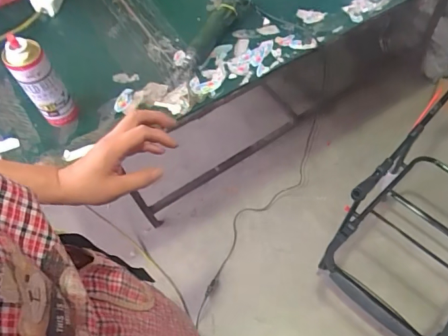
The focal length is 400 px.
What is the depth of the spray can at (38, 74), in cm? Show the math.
Opposite edges: (6, 34), (72, 122)
Physical size ~ 19.4 cm
Apparent size = sqrt((72 - 6)**2 + (122 - 34)**2) = 110 px
Distance from the camera = focal length * physical size / apparent size = 400 * 19.4 / 110 = 70.5 cm
